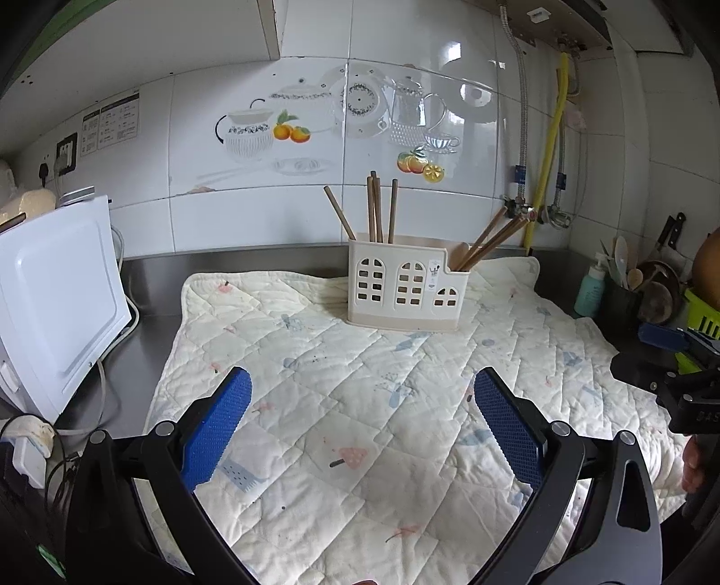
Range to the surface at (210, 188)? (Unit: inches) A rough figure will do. 16 in.
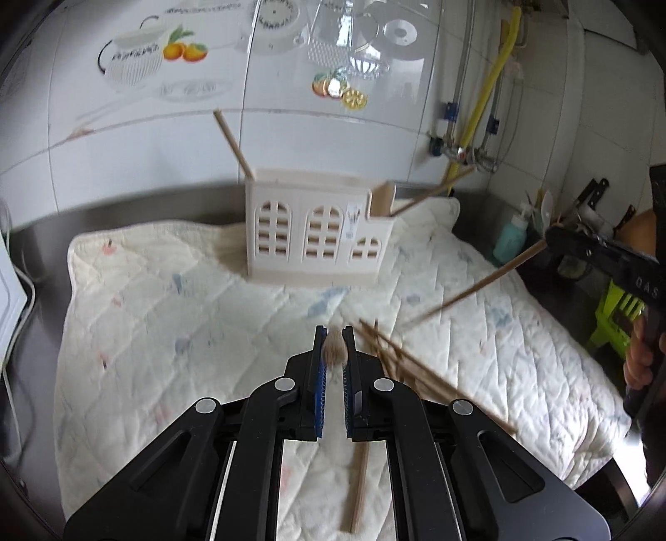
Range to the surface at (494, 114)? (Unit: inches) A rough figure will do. 17 in.
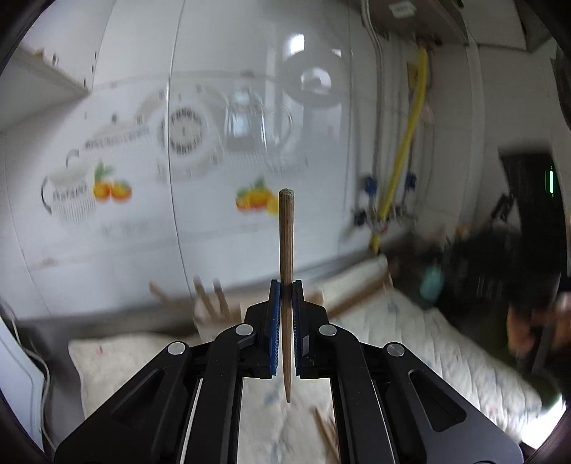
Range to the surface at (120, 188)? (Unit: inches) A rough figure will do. 9 in.
